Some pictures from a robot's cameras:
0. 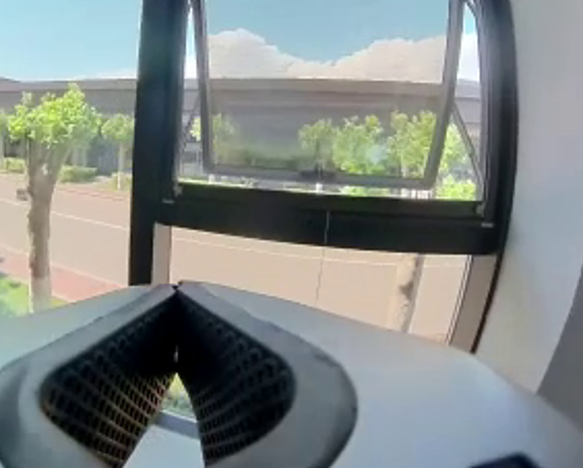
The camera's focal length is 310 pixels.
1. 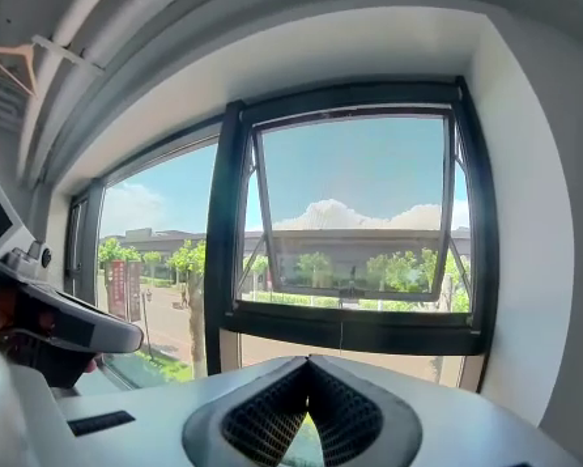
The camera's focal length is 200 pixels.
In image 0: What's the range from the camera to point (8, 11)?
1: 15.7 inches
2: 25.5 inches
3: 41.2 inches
2: 25.5 inches
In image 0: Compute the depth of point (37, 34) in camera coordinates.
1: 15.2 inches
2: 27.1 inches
2: 27.1 inches
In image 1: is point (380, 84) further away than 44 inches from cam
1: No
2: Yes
1: No
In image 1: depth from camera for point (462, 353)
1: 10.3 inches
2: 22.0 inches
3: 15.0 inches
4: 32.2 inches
3: 15.0 inches
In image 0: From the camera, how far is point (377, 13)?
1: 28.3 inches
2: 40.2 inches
1: 28.3 inches
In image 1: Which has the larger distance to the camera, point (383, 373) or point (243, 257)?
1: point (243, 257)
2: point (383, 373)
1: point (243, 257)
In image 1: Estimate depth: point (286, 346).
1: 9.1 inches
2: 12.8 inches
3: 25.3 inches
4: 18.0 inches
3: 25.3 inches
